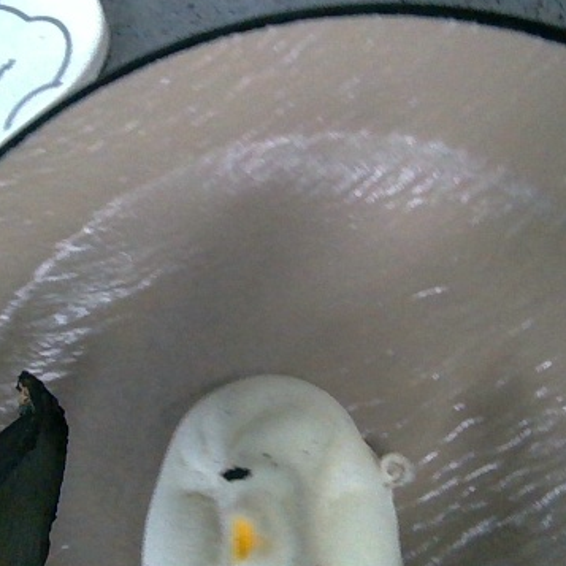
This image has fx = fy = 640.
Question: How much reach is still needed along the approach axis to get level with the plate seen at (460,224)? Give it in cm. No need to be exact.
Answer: 5 cm

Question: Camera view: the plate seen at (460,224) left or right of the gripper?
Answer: Right

